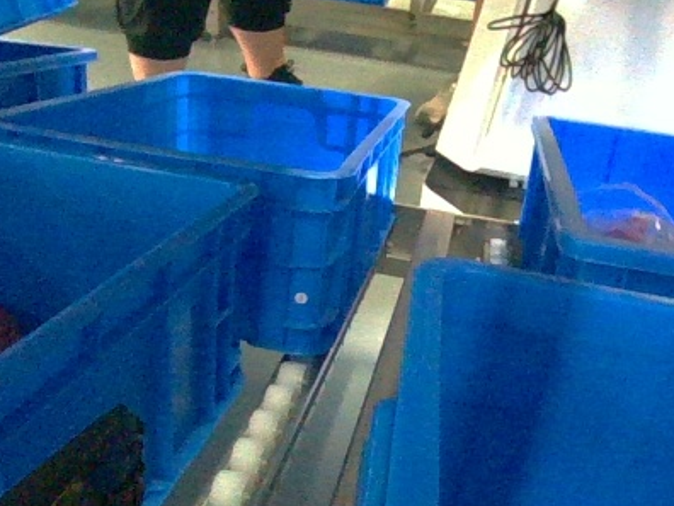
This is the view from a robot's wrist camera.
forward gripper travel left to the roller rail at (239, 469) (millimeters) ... 270
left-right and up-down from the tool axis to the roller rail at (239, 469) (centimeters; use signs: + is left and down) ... (+10.0, +28.4)
